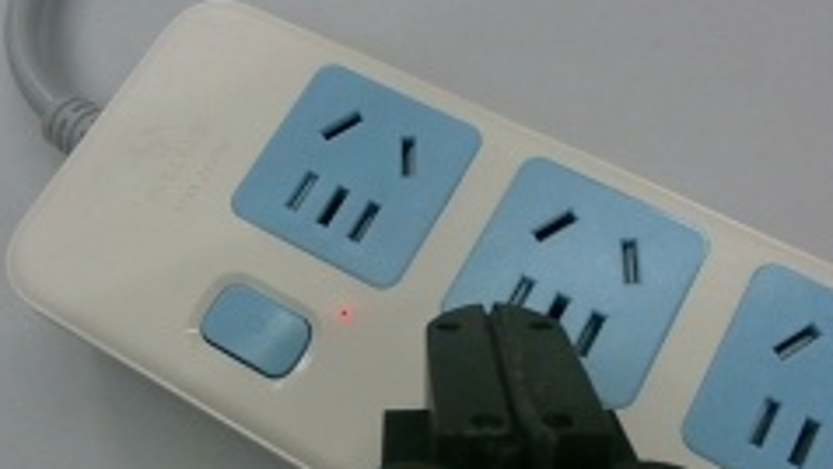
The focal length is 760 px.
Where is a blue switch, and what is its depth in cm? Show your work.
Pixel: (257, 327)
Opposite edges: (210, 302), (304, 356)
Size in pixels = √((304 - 210)² + (356 - 302)²) = 108 px
Physical size ≈ 1.9 cm
Depth = focal length · physical size / size in pixels = 760 · 1.9 / 108 = 13.4 cm
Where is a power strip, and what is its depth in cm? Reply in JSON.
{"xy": [526, 281], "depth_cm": 12.5}
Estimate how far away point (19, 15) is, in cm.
17.9
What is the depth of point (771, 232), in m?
0.158
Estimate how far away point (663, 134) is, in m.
0.166
